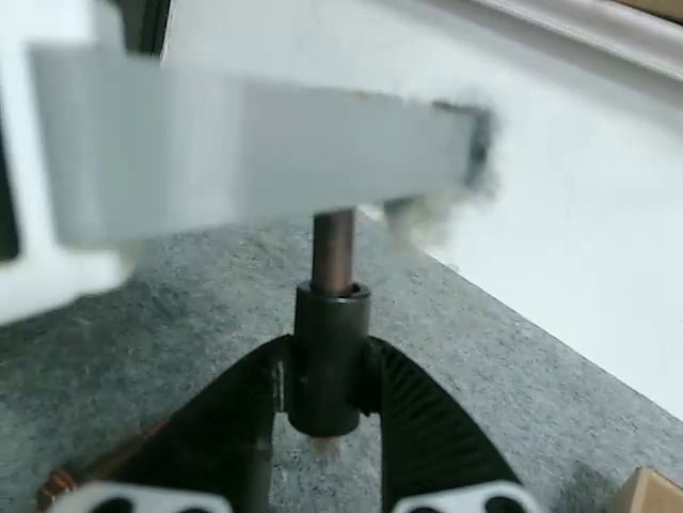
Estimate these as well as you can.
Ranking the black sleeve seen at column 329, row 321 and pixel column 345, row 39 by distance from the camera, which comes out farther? pixel column 345, row 39
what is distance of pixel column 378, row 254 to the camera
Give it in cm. 46.8
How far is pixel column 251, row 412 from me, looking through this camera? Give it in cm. 9.6
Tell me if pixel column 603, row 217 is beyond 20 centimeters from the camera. yes
